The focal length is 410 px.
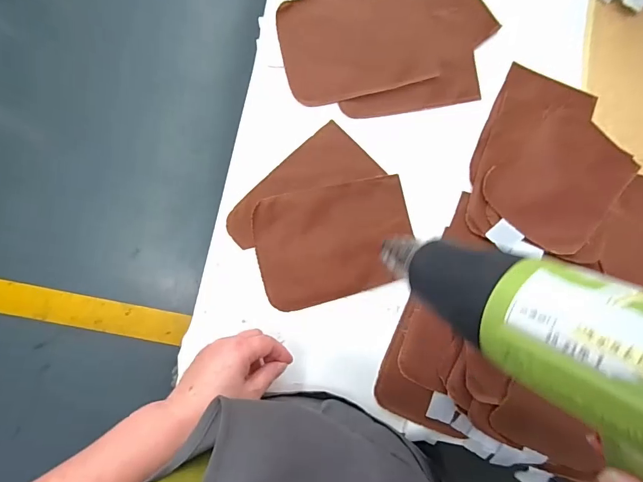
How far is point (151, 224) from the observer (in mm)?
1713

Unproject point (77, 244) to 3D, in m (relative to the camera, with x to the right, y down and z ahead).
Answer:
(-1.017, 0.016, 1.659)

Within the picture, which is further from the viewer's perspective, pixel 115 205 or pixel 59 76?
pixel 115 205

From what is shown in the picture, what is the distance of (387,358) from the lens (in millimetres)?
479

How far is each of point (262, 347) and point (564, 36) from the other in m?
0.56

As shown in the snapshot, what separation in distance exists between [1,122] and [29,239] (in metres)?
0.45

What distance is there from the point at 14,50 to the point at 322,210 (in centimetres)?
138.7

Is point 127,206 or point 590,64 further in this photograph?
point 127,206

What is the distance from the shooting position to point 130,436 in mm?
332

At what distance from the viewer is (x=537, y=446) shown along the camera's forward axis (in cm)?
45.2

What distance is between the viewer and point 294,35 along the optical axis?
48.3cm

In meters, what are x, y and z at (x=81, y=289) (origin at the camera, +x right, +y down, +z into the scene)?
(-0.990, 0.199, 1.648)

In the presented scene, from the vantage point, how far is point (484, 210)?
0.50 meters

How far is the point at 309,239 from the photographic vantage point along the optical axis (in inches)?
18.86

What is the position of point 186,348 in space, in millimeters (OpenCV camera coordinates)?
(-158, 126, 472)

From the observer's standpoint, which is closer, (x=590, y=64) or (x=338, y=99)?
(x=338, y=99)

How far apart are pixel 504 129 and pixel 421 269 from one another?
31.3cm

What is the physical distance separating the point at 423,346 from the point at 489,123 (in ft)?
0.95

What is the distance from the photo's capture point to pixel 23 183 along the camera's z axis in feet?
4.71

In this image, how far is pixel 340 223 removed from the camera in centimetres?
48.1

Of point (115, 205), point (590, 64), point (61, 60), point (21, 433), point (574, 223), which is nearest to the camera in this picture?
point (574, 223)

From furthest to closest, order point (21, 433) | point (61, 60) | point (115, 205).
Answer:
point (115, 205) > point (61, 60) > point (21, 433)

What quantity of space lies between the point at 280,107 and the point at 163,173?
1319 mm
